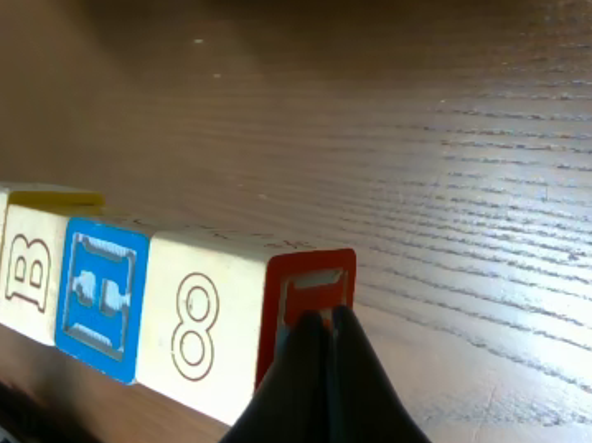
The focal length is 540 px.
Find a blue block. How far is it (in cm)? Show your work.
Pixel: (106, 249)
Endpoints: (93, 366), (109, 225)
Size in the image = √((109 - 93)² + (366 - 225)²) = 142 px
Real size ≈ 2.9 cm
Distance from the camera = focal length · real size / size in the image = 540 · 2.9 / 142 = 11.0 cm
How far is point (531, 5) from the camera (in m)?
0.155
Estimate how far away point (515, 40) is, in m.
0.161
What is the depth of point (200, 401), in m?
0.092
